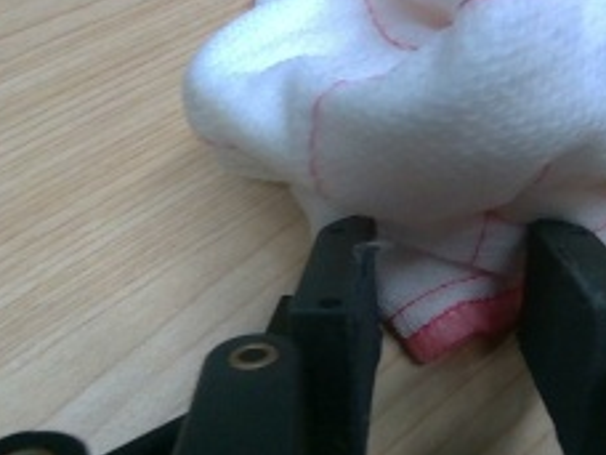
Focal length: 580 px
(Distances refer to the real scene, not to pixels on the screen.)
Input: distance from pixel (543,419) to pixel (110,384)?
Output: 79 mm
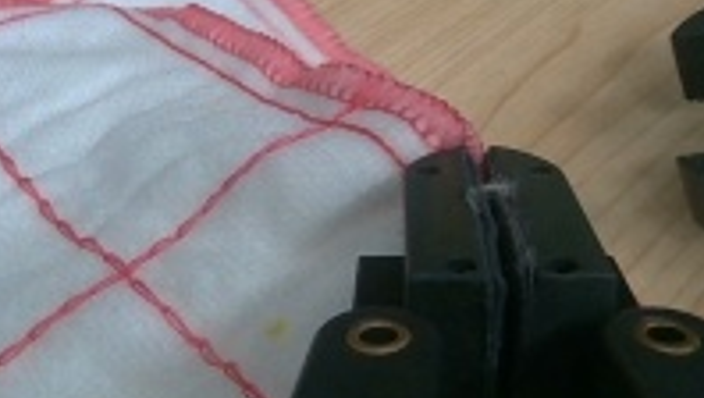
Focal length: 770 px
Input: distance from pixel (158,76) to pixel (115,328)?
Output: 62 mm
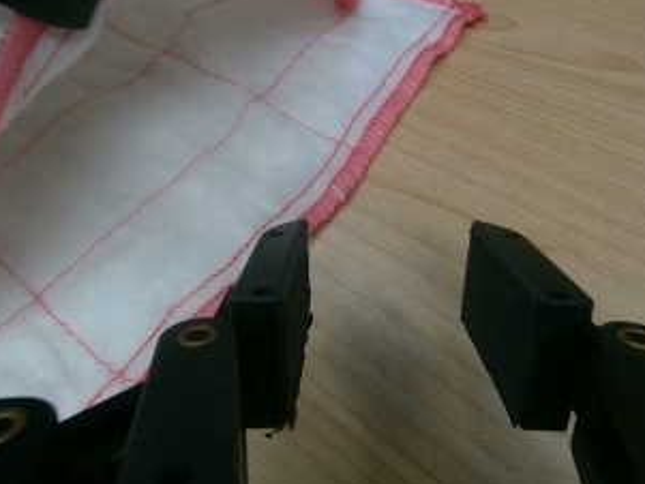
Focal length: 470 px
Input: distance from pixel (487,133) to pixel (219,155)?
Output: 90 mm
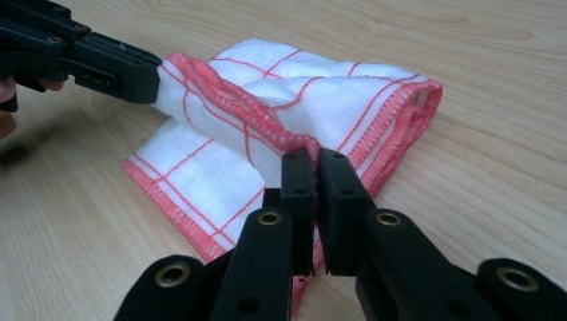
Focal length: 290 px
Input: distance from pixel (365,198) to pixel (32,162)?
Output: 240 mm
